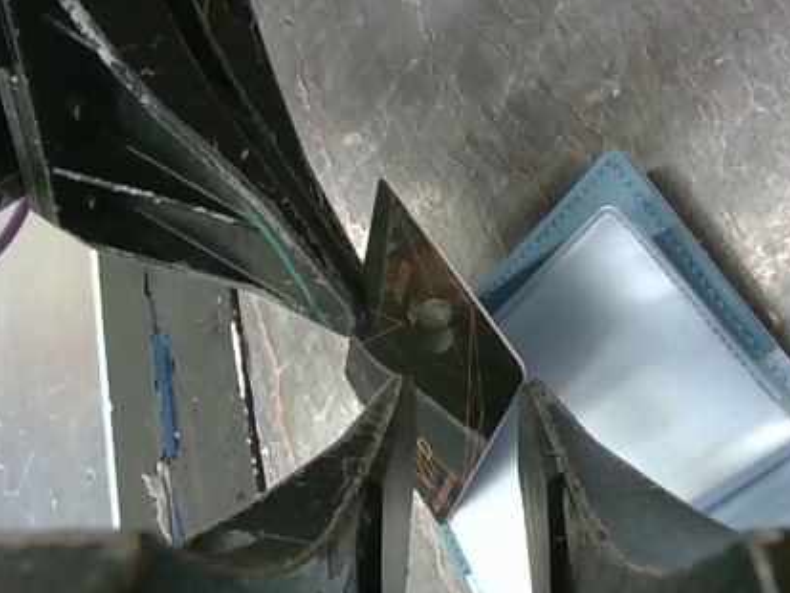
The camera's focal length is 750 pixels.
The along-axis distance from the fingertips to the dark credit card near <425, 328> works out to 27 millimeters.
